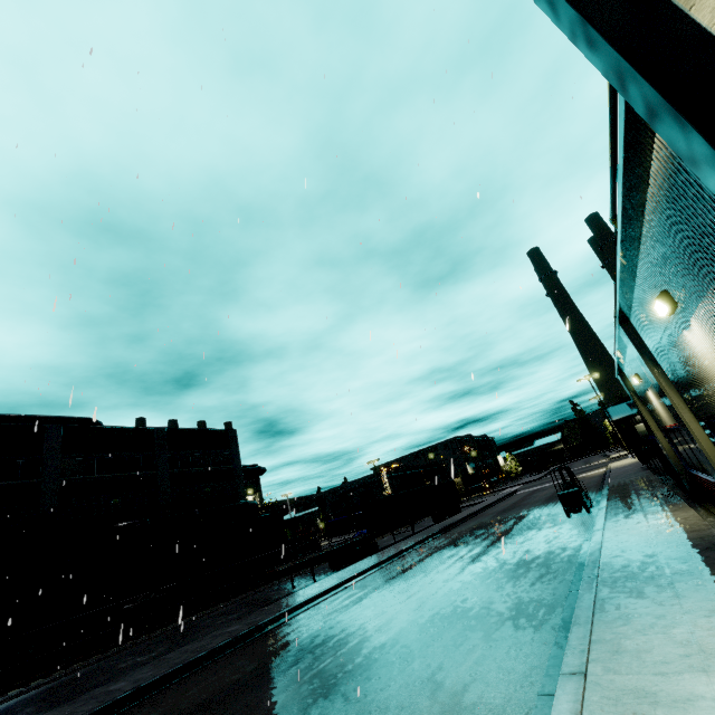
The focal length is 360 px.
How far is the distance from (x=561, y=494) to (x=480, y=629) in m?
12.3

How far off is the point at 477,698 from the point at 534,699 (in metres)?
0.85

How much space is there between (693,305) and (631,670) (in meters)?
4.56

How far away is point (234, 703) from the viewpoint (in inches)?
305

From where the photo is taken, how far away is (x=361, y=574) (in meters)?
18.5

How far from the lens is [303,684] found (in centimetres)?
763

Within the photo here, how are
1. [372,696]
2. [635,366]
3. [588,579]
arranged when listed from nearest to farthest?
[372,696], [588,579], [635,366]

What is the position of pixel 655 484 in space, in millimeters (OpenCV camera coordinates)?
(14887, 6340, 17875)

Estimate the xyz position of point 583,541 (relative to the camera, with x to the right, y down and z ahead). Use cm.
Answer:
(760, 617, 1201)

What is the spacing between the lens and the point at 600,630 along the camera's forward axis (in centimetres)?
555

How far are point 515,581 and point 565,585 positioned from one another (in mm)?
1819

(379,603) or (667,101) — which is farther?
(379,603)

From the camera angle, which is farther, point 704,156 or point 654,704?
point 654,704

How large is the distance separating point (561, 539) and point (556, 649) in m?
9.31

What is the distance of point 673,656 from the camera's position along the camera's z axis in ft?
14.5

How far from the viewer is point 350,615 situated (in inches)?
472

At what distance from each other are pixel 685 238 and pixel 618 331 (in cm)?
596

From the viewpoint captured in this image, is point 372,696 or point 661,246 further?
point 372,696

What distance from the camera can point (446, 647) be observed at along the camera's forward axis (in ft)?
24.0

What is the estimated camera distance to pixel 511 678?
5520 mm

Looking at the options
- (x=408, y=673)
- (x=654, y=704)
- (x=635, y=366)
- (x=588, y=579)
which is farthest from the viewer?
(x=635, y=366)

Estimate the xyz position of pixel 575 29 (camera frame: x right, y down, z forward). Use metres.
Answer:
(0.85, -1.28, 1.40)

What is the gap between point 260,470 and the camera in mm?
58688
